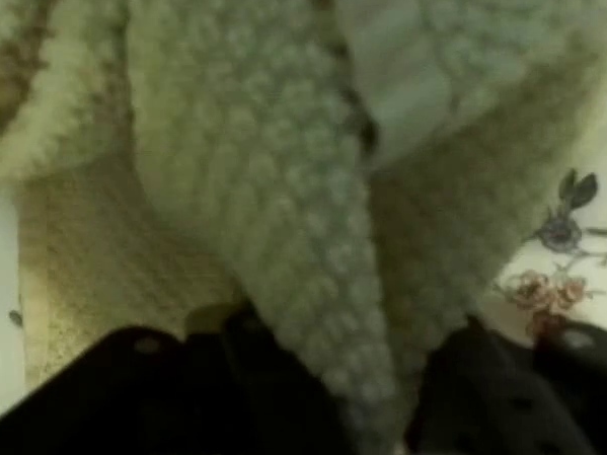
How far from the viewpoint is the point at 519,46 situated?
0.123 metres

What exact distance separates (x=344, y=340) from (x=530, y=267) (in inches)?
3.78

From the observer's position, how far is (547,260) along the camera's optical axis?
0.200m

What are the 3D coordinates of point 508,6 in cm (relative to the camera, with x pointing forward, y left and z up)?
(12.1, -3.1, 3.4)

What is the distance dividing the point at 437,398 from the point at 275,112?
5.0 cm

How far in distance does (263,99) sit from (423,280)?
1.85 inches

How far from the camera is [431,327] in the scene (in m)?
0.129

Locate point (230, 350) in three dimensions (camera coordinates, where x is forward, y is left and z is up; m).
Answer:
(0.120, 0.012, -0.020)

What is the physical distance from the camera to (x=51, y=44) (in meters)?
0.114

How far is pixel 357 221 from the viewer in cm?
11.9

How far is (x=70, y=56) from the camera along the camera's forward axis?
0.376 ft

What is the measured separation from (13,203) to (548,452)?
16.4 centimetres

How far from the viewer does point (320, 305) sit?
119mm

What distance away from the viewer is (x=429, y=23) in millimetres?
116

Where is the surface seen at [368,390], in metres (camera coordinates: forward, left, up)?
(0.121, -0.010, -0.026)

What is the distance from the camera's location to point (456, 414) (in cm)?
11.2
